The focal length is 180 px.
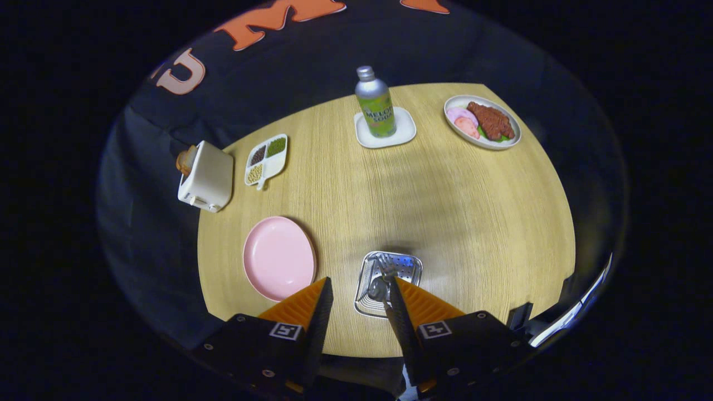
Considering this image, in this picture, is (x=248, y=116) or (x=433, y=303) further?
(x=248, y=116)

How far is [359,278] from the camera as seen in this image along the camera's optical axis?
289 mm

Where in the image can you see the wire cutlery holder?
(387, 281)

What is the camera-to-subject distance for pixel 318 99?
0.542 metres

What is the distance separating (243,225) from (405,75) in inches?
28.23

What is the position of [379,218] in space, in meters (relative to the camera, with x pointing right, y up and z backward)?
(0.032, -0.020, -0.323)

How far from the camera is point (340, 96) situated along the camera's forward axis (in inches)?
20.95

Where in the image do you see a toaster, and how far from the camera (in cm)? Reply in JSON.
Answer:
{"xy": [206, 175], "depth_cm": 36.7}

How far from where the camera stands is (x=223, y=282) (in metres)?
0.379

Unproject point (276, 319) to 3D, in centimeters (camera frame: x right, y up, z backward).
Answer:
(-4.9, -7.3, -7.7)

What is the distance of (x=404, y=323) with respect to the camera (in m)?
0.079

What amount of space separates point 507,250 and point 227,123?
42.81 inches

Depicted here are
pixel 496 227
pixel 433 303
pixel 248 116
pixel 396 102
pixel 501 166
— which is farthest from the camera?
pixel 248 116

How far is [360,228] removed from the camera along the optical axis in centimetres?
32.7

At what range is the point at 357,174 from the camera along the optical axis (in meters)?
0.363

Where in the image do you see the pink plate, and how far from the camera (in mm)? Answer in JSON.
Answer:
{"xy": [278, 258], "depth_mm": 346}

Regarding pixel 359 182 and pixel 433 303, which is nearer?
pixel 433 303

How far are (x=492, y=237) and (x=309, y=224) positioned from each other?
0.349 meters

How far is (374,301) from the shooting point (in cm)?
27.5

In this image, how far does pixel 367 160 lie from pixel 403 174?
83 millimetres
